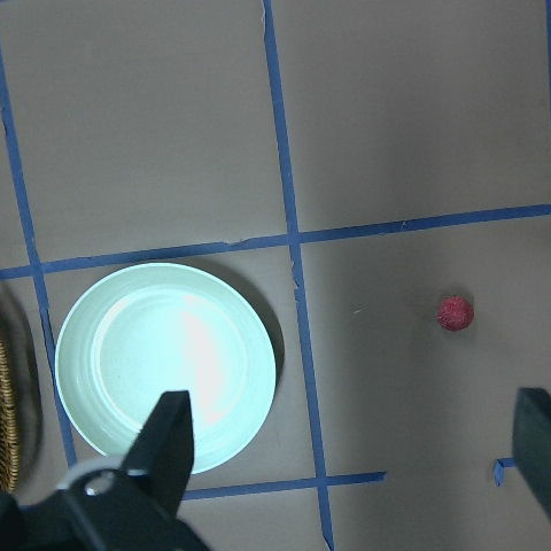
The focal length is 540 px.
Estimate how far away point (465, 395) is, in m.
0.503
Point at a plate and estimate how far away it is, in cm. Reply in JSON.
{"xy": [165, 365], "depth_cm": 49.7}
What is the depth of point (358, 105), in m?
0.466
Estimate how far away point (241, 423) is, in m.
0.492
